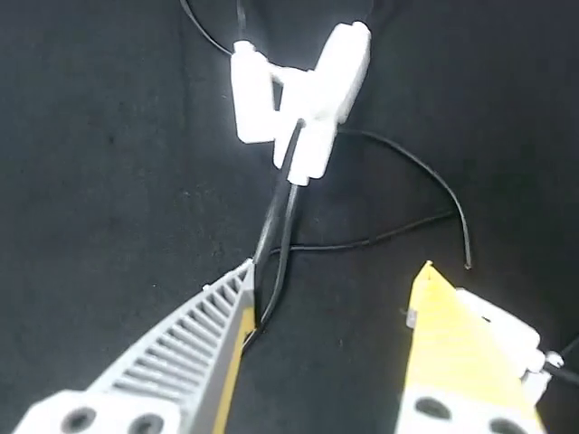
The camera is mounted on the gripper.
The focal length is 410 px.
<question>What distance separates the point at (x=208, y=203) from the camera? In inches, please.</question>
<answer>10.3</answer>
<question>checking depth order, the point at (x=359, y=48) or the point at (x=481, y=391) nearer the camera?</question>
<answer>point at (x=481, y=391)</answer>
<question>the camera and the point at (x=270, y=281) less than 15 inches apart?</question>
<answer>Yes</answer>
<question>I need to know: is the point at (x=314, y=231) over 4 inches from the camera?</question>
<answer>Yes</answer>
